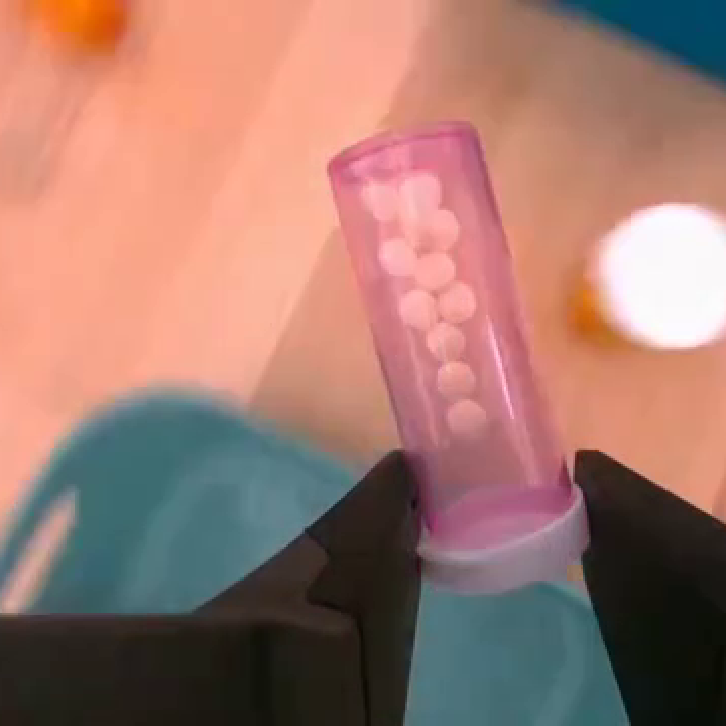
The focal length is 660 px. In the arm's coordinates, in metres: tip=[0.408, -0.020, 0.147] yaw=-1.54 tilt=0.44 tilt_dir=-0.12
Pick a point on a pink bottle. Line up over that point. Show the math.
Pink bottle: at (448, 345)
Going straight down, the gripper lands at: (502, 482)
Gap right in the image ~ -0.009 m
Gap up in the image ~ 0.021 m
Image right, in the arm's axes = (cos(yaw), sin(yaw)) = (cos(-1.54), sin(-1.54)) = (0.031, -1.000)
Image up, in the arm's axes = (-sin(yaw), cos(yaw)) = (1.000, 0.031)
Move = gap right * image right + gap up * image up = -0.009 * (0.031, -1.000) + 0.021 * (1.000, 0.031) = (0.021, 0.010) m
New position = tip + move = (0.408, -0.020) + (0.021, 0.010) = (0.429, -0.010) m
Length of the move = sqrt(0.021**2 + 0.010**2) = 0.023 m
Lined up before moving (within 0.02 m)? 0.023 >= 0.02, so no
